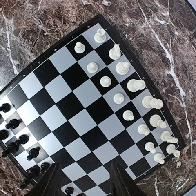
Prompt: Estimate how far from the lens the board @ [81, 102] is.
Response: approximately 8.1 inches

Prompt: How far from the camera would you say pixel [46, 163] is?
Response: approximately 8.3 inches

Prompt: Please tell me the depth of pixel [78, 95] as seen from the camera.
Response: approximately 8.1 inches

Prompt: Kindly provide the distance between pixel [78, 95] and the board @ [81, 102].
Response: approximately 0.4 inches

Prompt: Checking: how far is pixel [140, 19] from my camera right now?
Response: approximately 8.6 inches

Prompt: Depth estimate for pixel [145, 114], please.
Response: approximately 8.3 inches

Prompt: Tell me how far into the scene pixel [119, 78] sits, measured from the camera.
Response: approximately 8.1 inches

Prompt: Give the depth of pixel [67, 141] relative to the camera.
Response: approximately 8.2 inches

